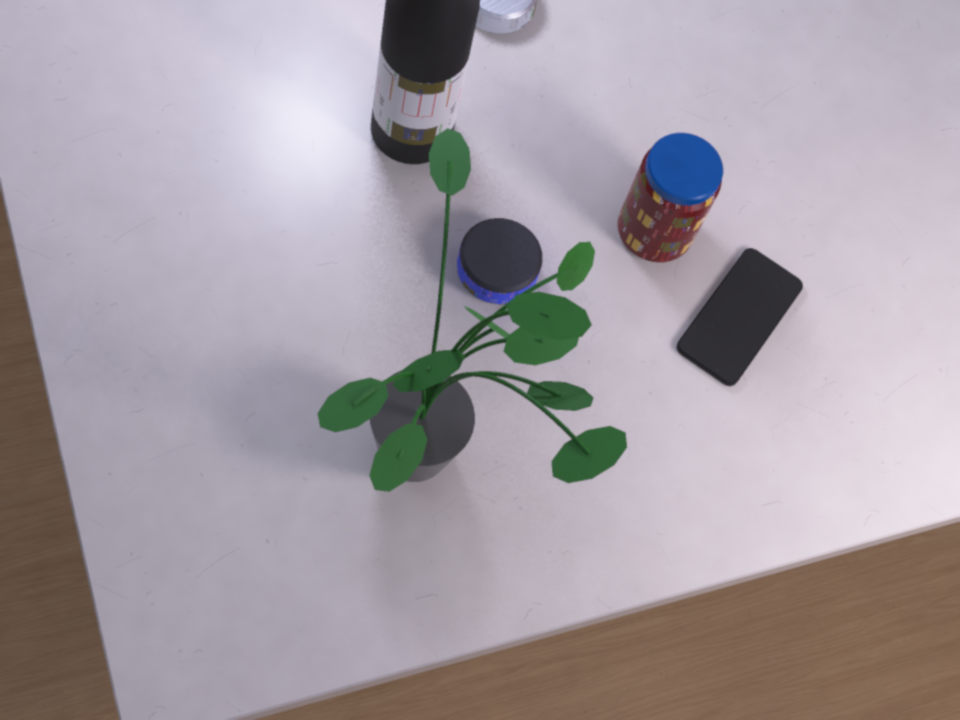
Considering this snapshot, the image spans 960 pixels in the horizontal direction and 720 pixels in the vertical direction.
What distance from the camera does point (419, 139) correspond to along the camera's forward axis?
1.645 metres

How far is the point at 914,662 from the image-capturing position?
218.9 centimetres

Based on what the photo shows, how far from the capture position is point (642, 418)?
1610mm

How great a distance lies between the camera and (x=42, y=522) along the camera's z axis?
2113 mm

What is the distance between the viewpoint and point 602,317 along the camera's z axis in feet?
5.409

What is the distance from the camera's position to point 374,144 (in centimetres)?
169.5

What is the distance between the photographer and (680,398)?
162.4 cm

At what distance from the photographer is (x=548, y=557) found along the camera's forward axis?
60.64 inches

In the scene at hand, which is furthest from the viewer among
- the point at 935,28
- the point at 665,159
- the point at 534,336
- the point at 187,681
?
the point at 935,28

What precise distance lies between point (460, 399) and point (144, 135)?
1.500 feet

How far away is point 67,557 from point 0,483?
5.40 inches

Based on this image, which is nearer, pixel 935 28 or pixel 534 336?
pixel 534 336

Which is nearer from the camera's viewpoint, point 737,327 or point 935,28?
point 737,327

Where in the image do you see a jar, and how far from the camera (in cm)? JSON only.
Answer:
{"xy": [670, 197], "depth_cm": 156.2}

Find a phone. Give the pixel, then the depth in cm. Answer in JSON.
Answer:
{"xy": [739, 317], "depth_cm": 165.9}

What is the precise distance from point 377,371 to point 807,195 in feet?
1.687

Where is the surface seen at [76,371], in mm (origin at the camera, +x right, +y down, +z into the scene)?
(-390, 11, 1554)

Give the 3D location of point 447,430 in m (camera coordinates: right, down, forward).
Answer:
(-0.030, 0.065, 1.483)

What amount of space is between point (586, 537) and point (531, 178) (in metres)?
0.396
